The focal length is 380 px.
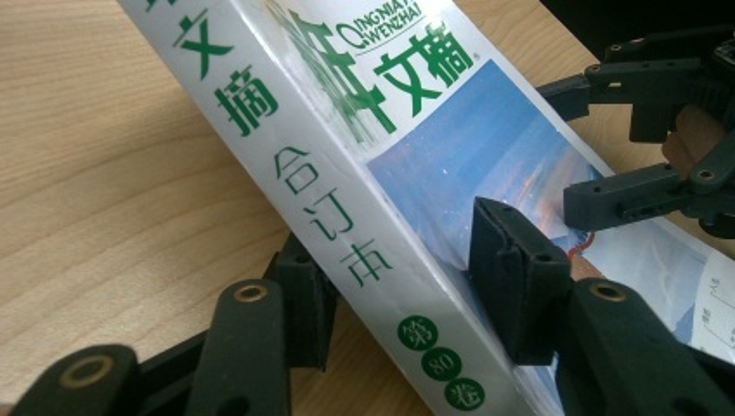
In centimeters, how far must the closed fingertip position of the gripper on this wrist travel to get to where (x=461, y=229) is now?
2.6

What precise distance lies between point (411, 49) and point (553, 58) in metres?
0.22

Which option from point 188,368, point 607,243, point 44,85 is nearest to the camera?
point 188,368

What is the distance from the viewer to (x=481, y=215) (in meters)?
0.09

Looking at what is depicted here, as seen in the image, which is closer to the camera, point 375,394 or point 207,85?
point 207,85

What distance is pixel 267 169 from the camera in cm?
7.2

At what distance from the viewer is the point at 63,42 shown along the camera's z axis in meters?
0.12

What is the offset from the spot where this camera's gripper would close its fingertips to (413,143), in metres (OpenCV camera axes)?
(0.006, -0.030, 0.026)

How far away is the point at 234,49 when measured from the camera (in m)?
0.07

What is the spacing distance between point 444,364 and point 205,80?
0.07 m

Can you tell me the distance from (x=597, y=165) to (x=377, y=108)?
5.59 inches

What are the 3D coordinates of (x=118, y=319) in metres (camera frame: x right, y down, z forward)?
(-0.062, 0.028, 0.093)

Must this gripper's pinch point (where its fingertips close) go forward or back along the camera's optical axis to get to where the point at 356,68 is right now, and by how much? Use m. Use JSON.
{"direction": "forward", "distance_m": 0.019}

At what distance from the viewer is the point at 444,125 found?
158 mm

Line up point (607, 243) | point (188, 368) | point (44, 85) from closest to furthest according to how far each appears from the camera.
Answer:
point (188, 368) → point (44, 85) → point (607, 243)

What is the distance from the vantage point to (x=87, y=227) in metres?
0.10

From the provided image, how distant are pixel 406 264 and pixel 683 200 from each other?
5.36 inches

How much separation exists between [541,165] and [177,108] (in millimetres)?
158

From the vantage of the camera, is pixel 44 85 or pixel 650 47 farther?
pixel 650 47

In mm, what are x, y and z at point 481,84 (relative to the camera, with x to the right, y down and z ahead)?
(55, -60, 181)

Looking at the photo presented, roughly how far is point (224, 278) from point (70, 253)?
38 mm

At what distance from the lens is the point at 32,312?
0.09 meters

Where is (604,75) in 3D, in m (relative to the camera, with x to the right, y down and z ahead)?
(0.124, -0.069, 0.195)

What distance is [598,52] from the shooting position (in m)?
0.39

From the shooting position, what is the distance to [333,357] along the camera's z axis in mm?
113

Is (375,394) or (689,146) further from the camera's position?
(689,146)

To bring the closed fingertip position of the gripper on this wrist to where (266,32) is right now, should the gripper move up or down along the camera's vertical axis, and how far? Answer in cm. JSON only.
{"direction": "up", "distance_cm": 3.8}
